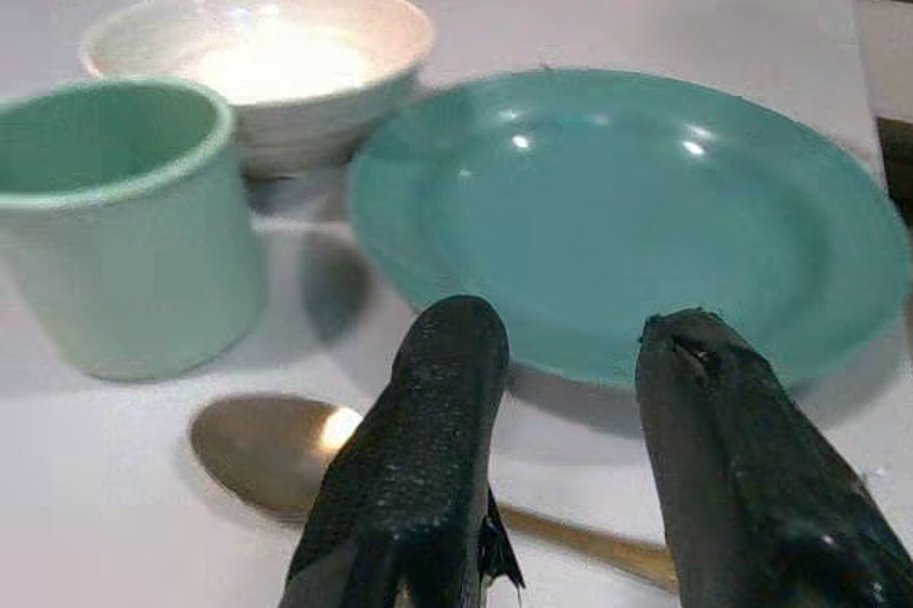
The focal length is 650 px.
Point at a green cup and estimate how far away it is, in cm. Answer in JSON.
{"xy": [130, 244], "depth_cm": 19.6}
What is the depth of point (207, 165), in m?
0.203
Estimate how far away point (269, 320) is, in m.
0.258
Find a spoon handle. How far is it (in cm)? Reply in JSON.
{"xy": [648, 562], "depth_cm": 19.1}
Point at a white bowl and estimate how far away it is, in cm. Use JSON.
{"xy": [314, 58], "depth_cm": 37.5}
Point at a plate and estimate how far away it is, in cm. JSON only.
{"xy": [595, 202], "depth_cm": 31.5}
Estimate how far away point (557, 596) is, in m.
0.183
